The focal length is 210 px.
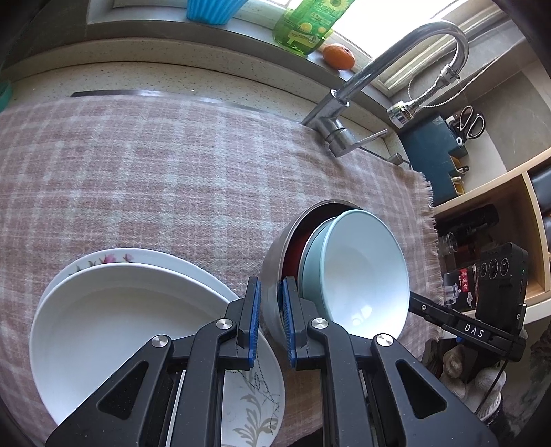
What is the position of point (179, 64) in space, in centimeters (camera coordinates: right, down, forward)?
(-16.5, -29.3, 26.7)

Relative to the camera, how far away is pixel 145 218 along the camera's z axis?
157 millimetres

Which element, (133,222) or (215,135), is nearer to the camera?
(133,222)

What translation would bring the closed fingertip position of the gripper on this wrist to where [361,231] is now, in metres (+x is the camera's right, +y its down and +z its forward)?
(0.072, -0.033, 0.029)

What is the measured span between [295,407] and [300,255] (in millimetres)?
179

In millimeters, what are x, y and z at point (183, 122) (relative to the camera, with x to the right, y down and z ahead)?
(-101, -121, 204)

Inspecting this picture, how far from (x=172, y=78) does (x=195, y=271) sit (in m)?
0.317

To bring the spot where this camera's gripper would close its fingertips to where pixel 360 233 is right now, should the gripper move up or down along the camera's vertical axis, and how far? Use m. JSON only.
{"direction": "up", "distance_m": 0.031}

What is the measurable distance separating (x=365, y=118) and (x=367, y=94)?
0.235 feet

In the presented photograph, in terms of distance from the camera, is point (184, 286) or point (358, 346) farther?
point (184, 286)

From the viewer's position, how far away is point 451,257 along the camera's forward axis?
1.547 feet

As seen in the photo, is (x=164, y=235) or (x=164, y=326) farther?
(x=164, y=235)

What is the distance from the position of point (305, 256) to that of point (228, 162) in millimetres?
138

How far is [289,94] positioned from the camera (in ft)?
1.234

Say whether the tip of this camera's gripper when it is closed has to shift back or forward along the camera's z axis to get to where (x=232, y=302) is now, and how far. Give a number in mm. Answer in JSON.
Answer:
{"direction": "back", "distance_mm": 36}

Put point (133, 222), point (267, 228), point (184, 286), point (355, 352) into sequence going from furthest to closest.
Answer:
point (267, 228)
point (133, 222)
point (184, 286)
point (355, 352)

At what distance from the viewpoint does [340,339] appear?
6.7 centimetres

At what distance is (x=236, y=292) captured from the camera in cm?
17.7

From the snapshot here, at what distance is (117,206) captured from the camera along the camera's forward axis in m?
0.146

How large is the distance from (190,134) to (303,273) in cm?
18.6

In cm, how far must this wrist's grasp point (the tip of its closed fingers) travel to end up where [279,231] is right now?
9.3

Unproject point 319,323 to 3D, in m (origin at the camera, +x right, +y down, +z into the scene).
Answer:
(0.019, 0.038, 0.077)

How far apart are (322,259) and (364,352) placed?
61 mm

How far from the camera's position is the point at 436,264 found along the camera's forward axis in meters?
0.392

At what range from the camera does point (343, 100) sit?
0.251 m

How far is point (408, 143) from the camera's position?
1.649ft

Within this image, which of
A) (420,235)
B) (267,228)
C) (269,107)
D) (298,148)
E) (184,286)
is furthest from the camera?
(420,235)
